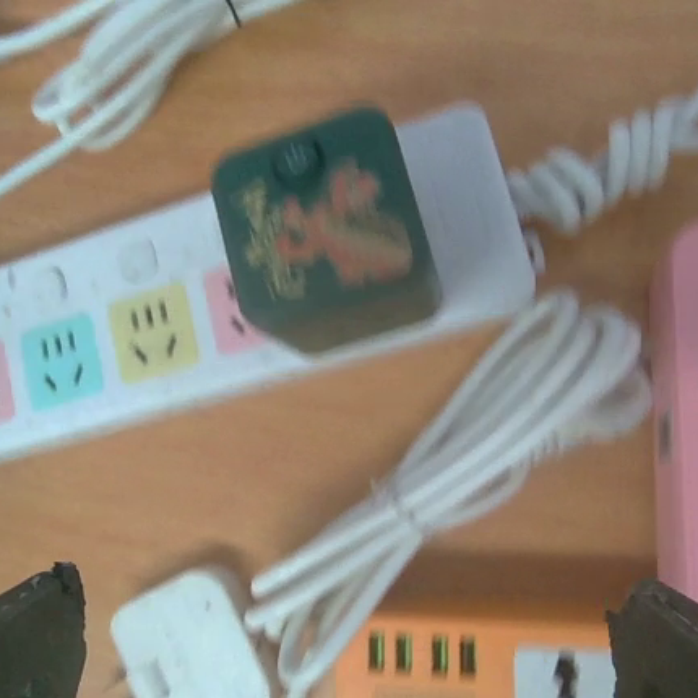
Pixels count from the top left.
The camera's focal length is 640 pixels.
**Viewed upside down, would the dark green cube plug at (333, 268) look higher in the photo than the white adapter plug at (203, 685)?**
No

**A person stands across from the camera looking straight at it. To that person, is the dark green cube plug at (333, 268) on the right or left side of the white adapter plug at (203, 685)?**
Left

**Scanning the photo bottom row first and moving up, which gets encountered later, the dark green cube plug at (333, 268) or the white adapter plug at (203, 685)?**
The dark green cube plug

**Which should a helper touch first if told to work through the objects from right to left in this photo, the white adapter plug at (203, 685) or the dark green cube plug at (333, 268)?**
The dark green cube plug

